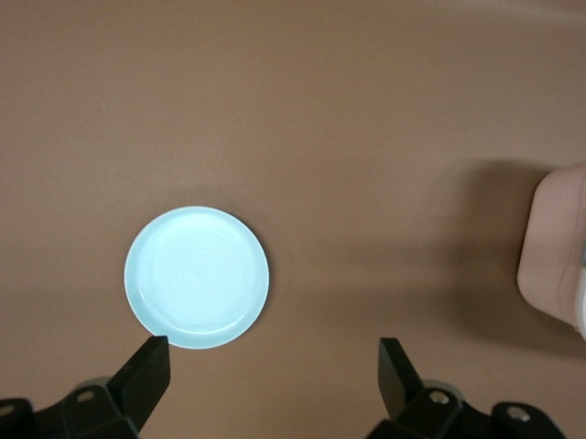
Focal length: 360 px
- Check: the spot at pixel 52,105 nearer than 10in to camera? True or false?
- False
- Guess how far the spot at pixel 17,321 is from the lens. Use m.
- 0.469m from the camera.
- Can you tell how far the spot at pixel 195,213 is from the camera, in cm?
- About 46.6cm from the camera.
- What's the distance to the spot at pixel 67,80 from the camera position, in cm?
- 45.9cm, roughly.
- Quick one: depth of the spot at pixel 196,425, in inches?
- Approximately 19.0in.
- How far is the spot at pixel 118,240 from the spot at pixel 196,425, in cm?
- Close to 27.4cm.
